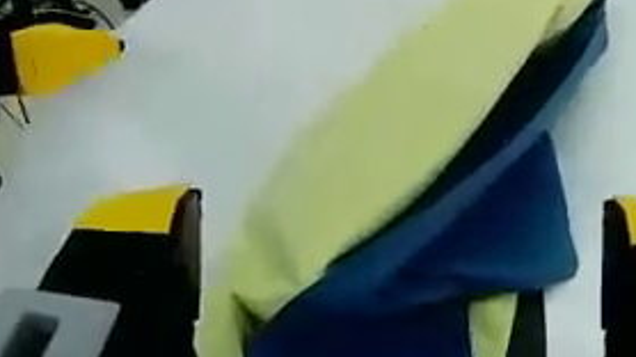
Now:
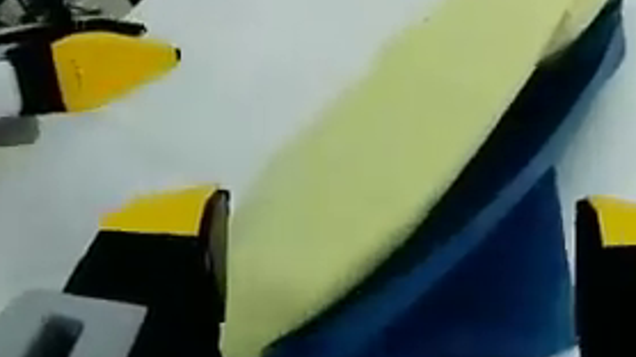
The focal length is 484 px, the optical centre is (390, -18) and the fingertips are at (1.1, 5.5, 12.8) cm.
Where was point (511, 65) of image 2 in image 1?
[508, 54]
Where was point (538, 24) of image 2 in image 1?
[534, 17]
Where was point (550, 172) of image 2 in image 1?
[544, 135]
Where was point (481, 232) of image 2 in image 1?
[483, 184]
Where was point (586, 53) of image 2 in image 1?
[574, 42]
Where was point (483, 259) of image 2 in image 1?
[487, 205]
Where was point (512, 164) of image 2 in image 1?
[514, 126]
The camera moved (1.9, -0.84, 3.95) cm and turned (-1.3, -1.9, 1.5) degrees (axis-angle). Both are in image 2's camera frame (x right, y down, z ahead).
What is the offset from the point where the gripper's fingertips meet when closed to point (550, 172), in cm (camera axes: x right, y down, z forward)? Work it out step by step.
In image 1: (544, 135)
Lens distortion: too large to triangulate
Depth by eye ~ 17.4 cm
Right of the camera ~ 6.3 cm
Down from the camera ~ 7.6 cm
From the fingertips = (right, down, depth) - fingertips = (6.3, 7.6, 17.4) - (1.1, 5.5, 12.8) = (5.2, 2.1, 4.6) cm
Between the fingers? no
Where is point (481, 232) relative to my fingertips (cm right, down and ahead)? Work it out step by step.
In image 1: (483, 184)
Lens distortion: too large to triangulate
Depth by eye ~ 14.0 cm
Right of the camera ~ 2.9 cm
Down from the camera ~ 8.1 cm
From the fingertips = (right, down, depth) - fingertips = (2.9, 8.1, 14.0) - (1.1, 5.5, 12.8) = (1.8, 2.6, 1.2) cm
Between the fingers? no
